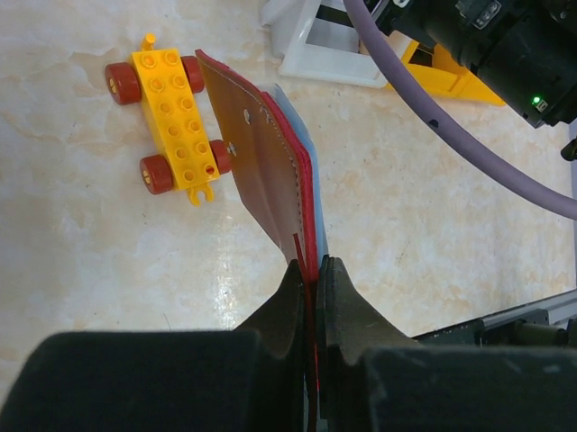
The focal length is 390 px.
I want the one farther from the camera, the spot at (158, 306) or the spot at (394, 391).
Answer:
The spot at (158, 306).
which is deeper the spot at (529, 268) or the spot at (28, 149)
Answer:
The spot at (529, 268).
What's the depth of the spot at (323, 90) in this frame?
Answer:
38 cm.
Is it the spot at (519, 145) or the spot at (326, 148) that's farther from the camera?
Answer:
The spot at (519, 145).
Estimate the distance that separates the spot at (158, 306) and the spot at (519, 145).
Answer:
60 cm.
